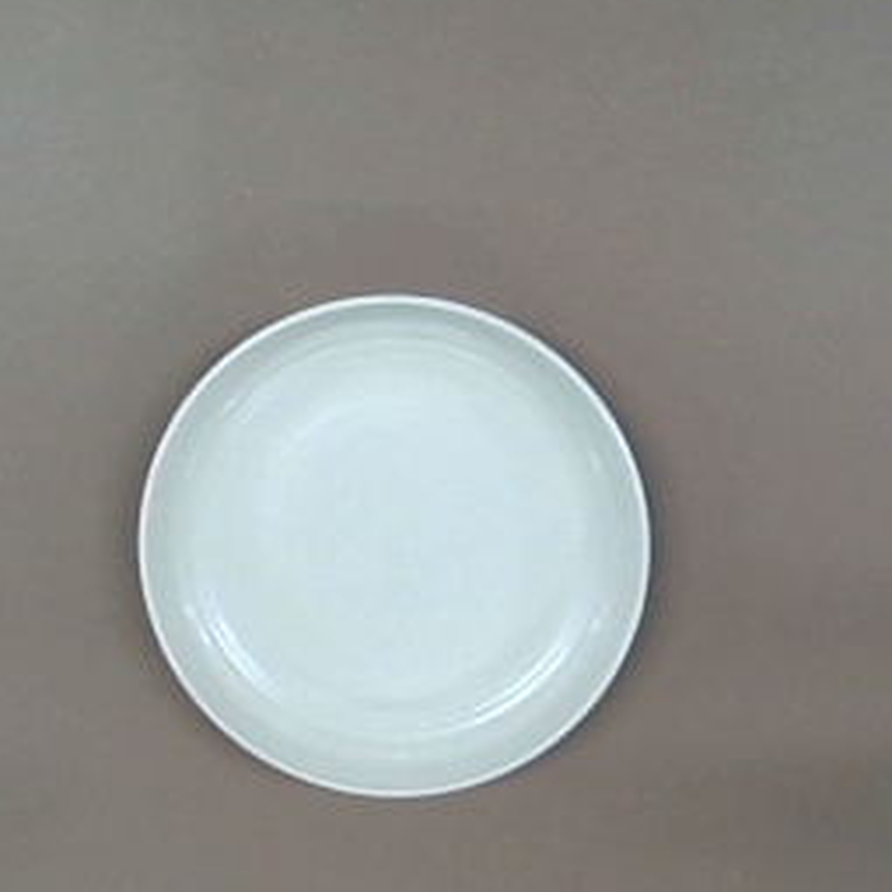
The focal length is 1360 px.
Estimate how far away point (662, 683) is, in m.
0.560
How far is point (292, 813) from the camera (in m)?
0.572
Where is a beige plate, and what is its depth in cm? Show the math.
Location: (397, 543)
Edges: (138, 545), (652, 545)
Size in the image = 652 - 138 = 514 px
Physical size ≈ 20.0 cm
Depth = focal length × physical size / size in the image = 1360 × 20.0 / 514 = 52.9 cm
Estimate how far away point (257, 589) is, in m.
0.547
